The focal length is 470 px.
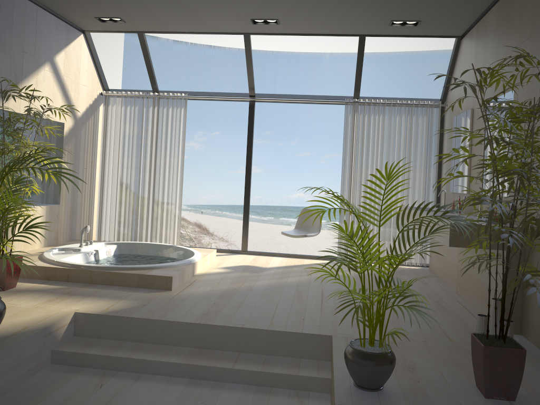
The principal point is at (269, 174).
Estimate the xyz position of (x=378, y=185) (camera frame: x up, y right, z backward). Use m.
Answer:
(-0.05, 0.52, -2.23)

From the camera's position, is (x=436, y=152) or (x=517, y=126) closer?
(x=517, y=126)

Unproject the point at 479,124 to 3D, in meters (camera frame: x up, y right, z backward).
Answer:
(0.48, 2.04, -4.55)

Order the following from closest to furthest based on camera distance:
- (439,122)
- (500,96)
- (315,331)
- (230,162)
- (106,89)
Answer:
(315,331) → (500,96) → (439,122) → (106,89) → (230,162)

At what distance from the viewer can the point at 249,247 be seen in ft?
53.9

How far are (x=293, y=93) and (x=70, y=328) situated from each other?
14.0 metres

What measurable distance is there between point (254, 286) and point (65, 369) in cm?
185

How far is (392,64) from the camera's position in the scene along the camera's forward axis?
52.0ft

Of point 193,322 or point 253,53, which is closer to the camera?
point 193,322

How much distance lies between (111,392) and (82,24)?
14.5 ft

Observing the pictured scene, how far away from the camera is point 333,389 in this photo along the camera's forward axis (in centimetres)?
251

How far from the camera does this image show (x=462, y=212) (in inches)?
184

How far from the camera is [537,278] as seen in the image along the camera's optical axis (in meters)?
3.16

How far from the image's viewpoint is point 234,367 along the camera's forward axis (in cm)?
295

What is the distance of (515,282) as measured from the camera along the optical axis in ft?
7.22

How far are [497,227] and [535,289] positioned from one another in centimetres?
31

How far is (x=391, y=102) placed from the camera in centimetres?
592

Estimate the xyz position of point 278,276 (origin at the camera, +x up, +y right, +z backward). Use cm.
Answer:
(-108, 9, -495)

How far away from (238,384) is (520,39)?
329cm

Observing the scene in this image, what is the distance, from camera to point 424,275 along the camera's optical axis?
5.43 meters

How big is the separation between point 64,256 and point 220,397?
2755 mm

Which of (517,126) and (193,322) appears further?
(193,322)

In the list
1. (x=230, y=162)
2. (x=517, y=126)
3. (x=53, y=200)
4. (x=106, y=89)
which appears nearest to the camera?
(x=517, y=126)
